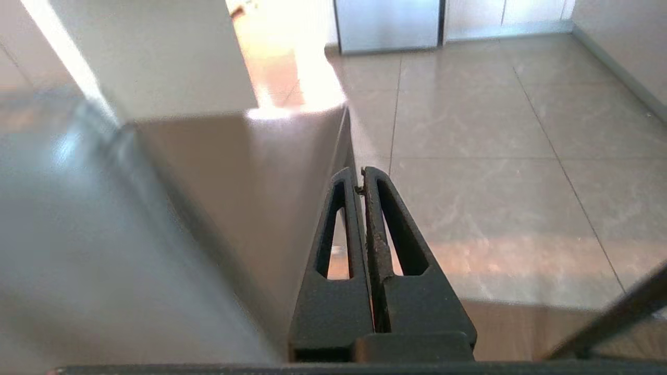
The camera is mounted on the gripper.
Of the spot at pixel <474, 132> and the spot at pixel <386, 63>, the lower depth value goes to the spot at pixel <474, 132>.
Along the camera's viewing axis, the spot at pixel <605, 40> is 1.6 m out.
In camera coordinates, the spot at pixel <605, 149> has a depth of 1.2 m.
